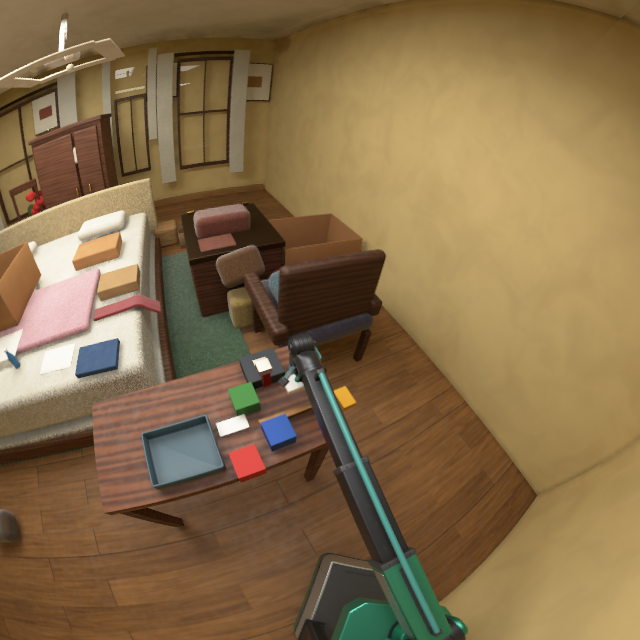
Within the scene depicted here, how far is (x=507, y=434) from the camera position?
1.71m

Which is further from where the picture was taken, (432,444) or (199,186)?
(199,186)

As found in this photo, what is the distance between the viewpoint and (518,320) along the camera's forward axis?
151.1cm

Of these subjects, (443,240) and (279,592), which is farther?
(443,240)

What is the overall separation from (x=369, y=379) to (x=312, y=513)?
112.9cm

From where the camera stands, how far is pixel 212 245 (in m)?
2.07

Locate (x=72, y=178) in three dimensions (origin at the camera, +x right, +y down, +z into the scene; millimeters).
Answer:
(-3061, -1750, 2094)

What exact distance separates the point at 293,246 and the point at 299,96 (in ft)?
7.59

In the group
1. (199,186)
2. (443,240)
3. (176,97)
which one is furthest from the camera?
(199,186)

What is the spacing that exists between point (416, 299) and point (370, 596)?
2259 mm

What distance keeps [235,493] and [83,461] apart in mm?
1172

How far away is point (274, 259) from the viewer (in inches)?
91.95

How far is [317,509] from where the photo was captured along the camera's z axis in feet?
4.59

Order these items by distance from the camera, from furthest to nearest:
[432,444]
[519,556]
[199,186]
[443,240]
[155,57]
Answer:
[199,186], [155,57], [443,240], [432,444], [519,556]

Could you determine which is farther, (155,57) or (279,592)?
(155,57)

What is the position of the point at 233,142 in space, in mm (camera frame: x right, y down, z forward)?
(-1490, -3058, 3904)

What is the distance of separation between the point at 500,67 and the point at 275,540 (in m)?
3.21

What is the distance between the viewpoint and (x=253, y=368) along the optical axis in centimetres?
111.2

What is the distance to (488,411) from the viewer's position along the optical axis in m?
1.87

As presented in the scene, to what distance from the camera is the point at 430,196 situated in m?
1.89

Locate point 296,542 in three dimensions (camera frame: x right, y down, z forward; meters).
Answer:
(-0.137, 1.294, 1.233)

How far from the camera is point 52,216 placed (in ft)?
6.71

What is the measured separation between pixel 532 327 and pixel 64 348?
306.3 cm
